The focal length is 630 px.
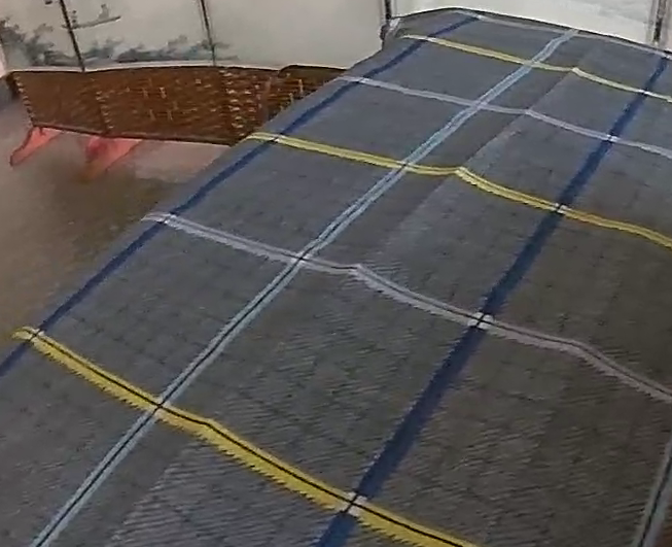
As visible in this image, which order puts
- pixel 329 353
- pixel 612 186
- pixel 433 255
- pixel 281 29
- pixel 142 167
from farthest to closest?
1. pixel 142 167
2. pixel 281 29
3. pixel 612 186
4. pixel 433 255
5. pixel 329 353

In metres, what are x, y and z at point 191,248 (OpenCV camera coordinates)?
(-0.082, -0.016, 0.357)

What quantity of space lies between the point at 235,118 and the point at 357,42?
0.439 m

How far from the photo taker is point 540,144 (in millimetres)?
409

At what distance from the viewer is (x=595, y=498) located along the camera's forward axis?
0.208m

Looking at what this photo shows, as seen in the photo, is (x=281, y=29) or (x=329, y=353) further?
(x=281, y=29)

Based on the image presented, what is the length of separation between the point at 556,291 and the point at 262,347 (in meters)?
0.142

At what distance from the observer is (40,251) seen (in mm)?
1612

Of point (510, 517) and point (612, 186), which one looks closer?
point (510, 517)

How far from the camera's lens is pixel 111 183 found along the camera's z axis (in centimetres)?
177.4

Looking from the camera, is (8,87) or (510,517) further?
(8,87)

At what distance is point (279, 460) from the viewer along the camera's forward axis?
239 mm

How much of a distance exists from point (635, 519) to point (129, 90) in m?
1.747

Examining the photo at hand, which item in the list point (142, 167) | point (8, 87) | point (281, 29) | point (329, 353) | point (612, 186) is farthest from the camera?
point (8, 87)

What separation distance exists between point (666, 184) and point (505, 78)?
185 millimetres

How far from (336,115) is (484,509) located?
33.1 cm

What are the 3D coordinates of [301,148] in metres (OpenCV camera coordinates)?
(-0.025, -0.086, 0.432)

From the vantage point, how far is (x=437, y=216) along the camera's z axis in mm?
348

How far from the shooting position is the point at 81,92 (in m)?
1.780

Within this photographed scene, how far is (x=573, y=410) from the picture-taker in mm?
239

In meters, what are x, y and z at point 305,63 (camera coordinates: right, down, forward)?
(-0.077, -0.467, 1.354)

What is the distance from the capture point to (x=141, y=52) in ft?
5.151

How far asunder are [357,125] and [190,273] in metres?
0.180
